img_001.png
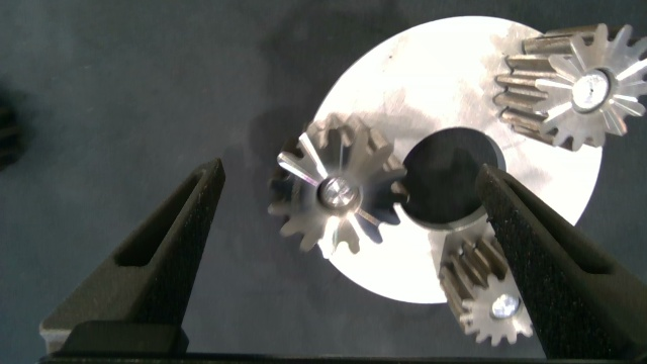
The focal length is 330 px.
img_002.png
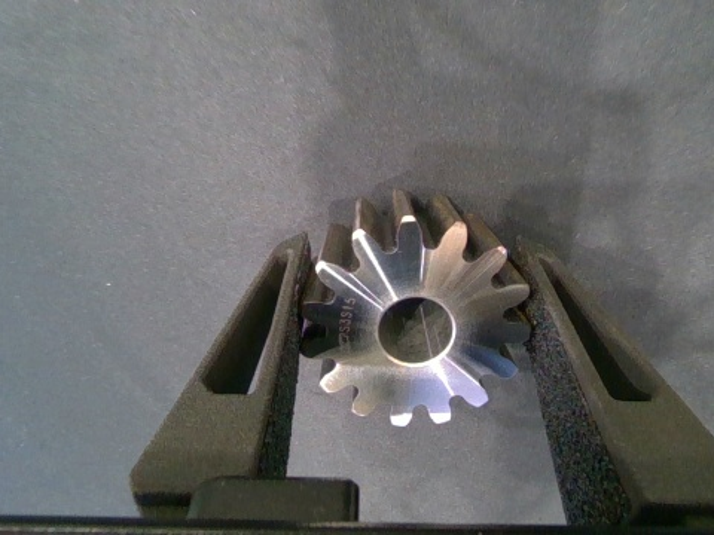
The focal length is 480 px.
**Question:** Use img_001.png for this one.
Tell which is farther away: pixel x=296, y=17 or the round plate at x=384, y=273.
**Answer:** The round plate at x=384, y=273 is the more distant one.

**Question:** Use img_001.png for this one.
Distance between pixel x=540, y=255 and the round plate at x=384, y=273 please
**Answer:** Straight line: 3.7 inches.

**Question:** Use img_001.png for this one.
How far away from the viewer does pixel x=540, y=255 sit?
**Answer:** I'd estimate 3.4 inches.

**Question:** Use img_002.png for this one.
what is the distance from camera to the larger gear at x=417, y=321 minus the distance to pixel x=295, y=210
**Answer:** Looks like -0.9 inches.

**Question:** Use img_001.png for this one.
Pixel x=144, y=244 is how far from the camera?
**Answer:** The camera is 3.3 inches from pixel x=144, y=244.

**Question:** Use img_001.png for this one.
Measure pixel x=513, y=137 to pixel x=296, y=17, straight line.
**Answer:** Roughly 4.3 inches.

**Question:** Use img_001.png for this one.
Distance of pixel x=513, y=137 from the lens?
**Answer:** The depth is 5.9 inches.

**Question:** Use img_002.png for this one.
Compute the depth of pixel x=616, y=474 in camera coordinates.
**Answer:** Somewhere near 2.6 inches.

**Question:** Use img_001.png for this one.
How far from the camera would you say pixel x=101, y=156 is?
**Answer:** Depth: 5.8 inches.

